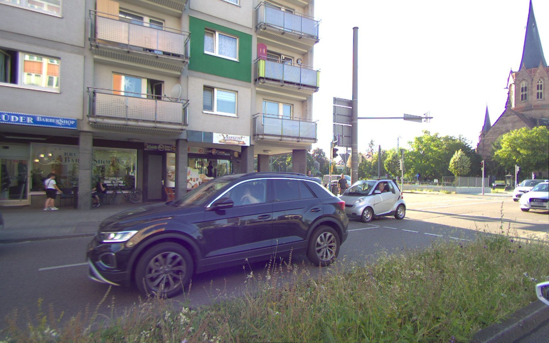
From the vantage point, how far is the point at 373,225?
8.88m

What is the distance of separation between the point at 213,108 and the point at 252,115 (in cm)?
208

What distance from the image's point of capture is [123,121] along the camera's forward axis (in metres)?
11.3

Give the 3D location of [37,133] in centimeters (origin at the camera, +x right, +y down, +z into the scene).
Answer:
(-1067, -172, 1255)

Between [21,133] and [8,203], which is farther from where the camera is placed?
[21,133]

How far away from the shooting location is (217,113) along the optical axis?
1408cm

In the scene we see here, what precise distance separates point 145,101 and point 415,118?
19847 mm

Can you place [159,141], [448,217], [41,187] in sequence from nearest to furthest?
[448,217] → [41,187] → [159,141]

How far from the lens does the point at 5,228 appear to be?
4967mm

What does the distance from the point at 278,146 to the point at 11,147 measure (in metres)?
12.8

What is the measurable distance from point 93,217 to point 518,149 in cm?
8644

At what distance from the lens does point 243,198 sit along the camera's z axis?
156 inches

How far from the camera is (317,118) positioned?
52.7 feet

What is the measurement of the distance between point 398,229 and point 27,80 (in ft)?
46.2

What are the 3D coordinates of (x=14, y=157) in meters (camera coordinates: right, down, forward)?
(-11.88, -0.68, 12.75)

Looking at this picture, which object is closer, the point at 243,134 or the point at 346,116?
the point at 243,134

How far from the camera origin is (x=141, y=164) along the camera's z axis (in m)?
15.0

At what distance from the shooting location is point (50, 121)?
415 inches

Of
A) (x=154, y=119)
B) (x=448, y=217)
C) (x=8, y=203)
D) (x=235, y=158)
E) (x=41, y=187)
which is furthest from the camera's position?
(x=235, y=158)

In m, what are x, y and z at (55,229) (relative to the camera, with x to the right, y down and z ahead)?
(-5.97, 1.45, 7.60)

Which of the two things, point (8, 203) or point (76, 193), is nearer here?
point (8, 203)

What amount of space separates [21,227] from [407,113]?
2331 centimetres

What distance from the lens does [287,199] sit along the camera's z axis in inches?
181
